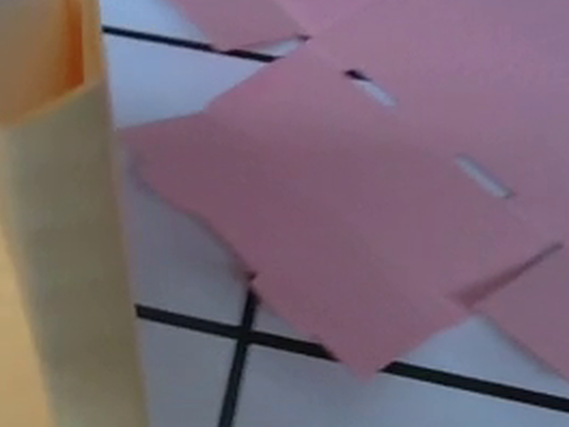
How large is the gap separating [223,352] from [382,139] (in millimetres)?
87

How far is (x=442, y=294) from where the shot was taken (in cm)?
23.5

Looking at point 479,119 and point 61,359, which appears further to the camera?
point 479,119

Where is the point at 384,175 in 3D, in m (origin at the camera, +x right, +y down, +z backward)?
(0.028, -0.011, -0.256)

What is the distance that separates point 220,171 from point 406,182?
54 millimetres

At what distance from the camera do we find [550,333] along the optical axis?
0.755 feet

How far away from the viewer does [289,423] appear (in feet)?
0.69

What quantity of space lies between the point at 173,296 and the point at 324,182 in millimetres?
58

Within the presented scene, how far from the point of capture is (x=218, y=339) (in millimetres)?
220

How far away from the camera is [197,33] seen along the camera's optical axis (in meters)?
0.28

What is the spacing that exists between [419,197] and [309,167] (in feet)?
0.11

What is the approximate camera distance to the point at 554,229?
0.826 feet

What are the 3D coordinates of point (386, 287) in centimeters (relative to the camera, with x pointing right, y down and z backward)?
(2.7, 2.0, -23.3)

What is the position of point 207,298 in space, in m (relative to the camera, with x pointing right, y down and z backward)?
(-0.021, 0.023, -0.227)

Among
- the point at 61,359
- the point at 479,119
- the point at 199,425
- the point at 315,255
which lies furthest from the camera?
the point at 479,119

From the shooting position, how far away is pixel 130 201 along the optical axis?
0.792ft

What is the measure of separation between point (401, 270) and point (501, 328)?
0.095 ft

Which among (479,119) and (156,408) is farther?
(479,119)

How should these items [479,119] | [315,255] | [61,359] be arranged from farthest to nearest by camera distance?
[479,119] → [315,255] → [61,359]

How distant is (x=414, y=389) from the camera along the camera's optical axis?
22.0 cm

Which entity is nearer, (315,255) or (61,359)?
(61,359)

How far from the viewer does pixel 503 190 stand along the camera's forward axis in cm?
25.8

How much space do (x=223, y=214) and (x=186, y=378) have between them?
5.0 centimetres
